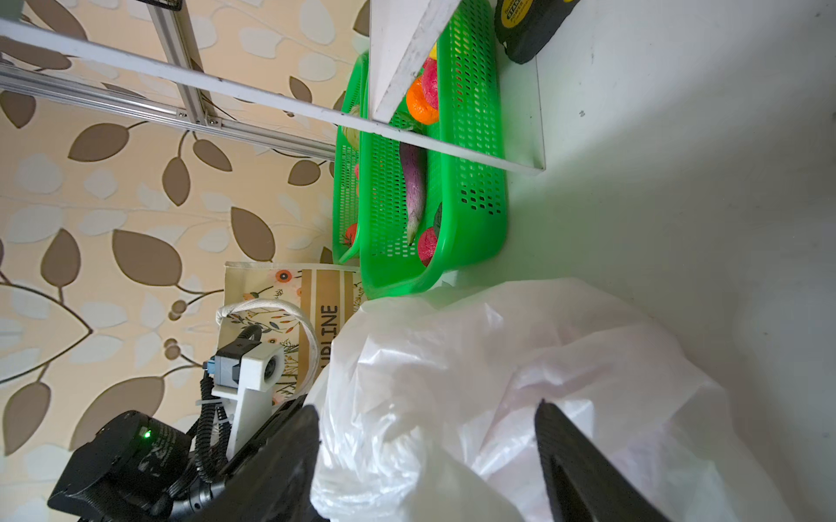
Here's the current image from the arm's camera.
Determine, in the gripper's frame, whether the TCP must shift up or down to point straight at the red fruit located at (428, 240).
down
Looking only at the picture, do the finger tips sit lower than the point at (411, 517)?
no
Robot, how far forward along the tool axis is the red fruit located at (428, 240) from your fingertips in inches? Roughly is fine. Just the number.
10
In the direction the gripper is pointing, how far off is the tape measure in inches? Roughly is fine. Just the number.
10
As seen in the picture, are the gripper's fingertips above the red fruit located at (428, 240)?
no
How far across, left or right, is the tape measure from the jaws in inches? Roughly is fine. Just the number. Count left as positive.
-4
